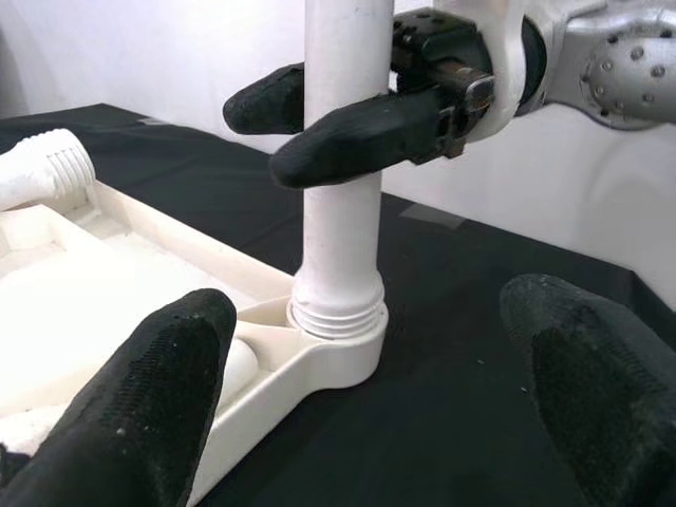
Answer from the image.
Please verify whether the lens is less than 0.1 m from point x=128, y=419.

yep

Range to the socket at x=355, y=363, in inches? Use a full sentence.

The camera is separated from the socket at x=355, y=363 by 9.7 in.

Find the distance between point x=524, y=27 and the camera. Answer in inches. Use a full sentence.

The camera is separated from point x=524, y=27 by 7.8 in.

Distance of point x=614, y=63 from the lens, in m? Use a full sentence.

From the lens, point x=614, y=63 is about 0.202 m away.

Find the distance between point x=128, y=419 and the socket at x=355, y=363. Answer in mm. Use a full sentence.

Measured in 3D, the distance from point x=128, y=419 to the socket at x=355, y=363 is 195 mm.

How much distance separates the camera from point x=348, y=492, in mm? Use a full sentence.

Measured from the camera, point x=348, y=492 is 207 mm away.

